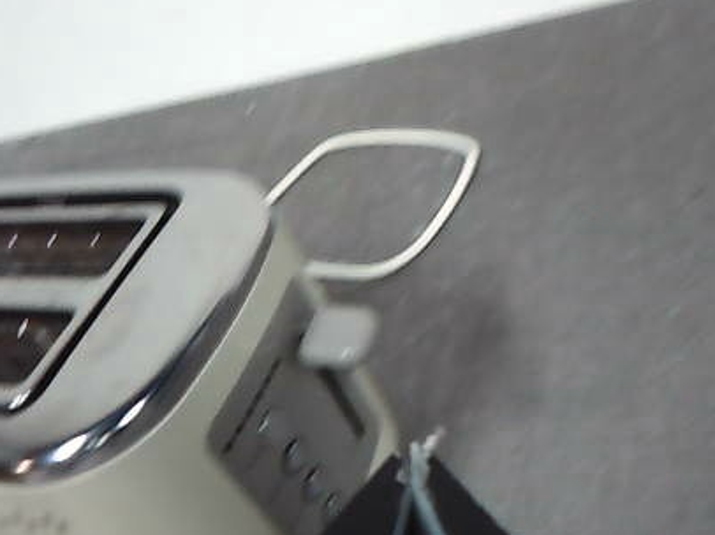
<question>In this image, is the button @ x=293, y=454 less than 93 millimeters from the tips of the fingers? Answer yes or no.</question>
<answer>No</answer>
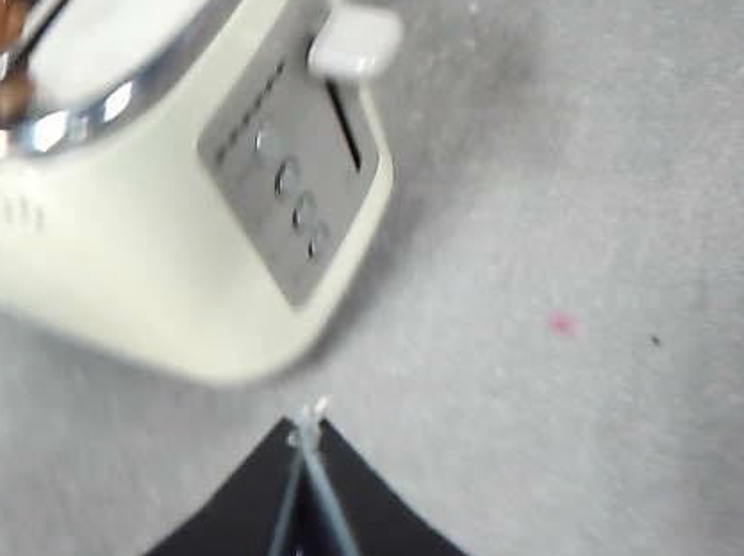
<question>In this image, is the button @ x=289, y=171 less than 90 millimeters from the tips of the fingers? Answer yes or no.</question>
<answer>No</answer>
